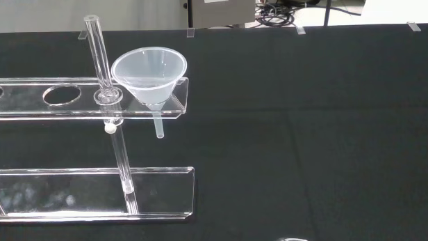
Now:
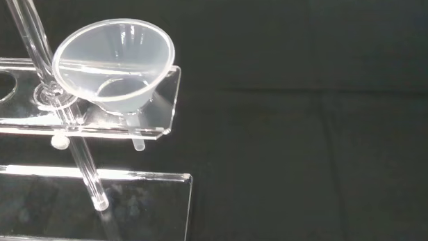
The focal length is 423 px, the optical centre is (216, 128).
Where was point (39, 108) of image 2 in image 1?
[98, 103]
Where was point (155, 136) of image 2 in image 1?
[175, 116]
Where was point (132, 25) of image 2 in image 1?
[157, 50]
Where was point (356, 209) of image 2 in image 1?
[315, 184]
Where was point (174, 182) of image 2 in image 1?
[181, 174]
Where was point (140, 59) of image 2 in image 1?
[162, 72]
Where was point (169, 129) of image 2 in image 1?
[185, 110]
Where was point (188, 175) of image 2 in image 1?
[191, 168]
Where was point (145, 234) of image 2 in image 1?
[162, 207]
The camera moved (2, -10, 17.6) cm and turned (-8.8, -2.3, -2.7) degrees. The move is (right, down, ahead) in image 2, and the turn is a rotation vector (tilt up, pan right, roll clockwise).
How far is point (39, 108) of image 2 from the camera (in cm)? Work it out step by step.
Same point in image 1: (98, 103)
Lens distortion: small
Without the rotation = (98, 103) rotated by (8.8, 2.3, 2.7) degrees = (117, 32)
Parallax in x = 117 - 39 = 78 px
Pixels from centre = 117 - 216 = -99 px
Depth = (focal length · move right - pixels from centre · move ahead) / parallax = (423 · 2 - (-99) · 17.6) / 78 = (846 - (-1742.4)) / 78 = 2588.4 / 78 = 33.2 cm
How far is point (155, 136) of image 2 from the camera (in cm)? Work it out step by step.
Same point in image 1: (175, 116)
Lens distortion: small
Without the rotation = (175, 116) rotated by (8.8, 2.3, 2.7) degrees = (194, 49)
Parallax in y = 49 - 136 = -87 px
Pixels from centre = 49 - 128 = -79 px
Depth = (focal length · move down - pixels from centre · move ahead) / parallax = (423 · (-10) - (-79) · 17.6) / (-87) = (-4230 - (-1390.4)) / (-87) = -2839.6 / (-87) = 32.6 cm
